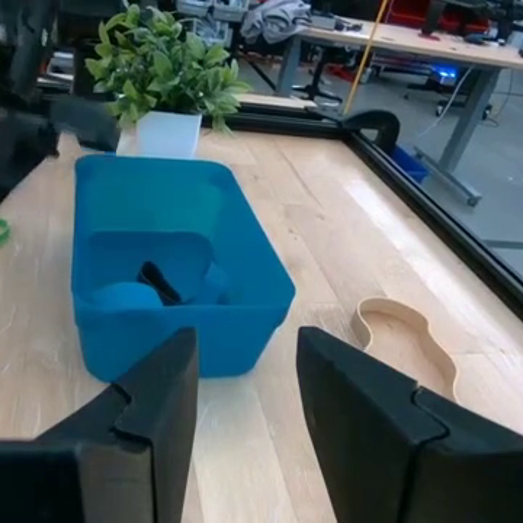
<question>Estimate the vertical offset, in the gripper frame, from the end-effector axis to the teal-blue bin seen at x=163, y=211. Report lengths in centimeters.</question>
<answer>Down 4.5 centimeters</answer>
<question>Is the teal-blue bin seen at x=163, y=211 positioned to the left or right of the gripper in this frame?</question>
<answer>Left</answer>
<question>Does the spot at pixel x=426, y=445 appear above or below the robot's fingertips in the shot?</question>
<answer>Below</answer>
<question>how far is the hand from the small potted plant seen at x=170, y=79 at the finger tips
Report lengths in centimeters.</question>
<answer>38.7 centimeters</answer>
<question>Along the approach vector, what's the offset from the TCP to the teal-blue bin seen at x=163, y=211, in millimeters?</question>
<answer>307 millimeters</answer>
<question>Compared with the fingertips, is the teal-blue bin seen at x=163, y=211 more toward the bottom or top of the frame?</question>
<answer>Top</answer>
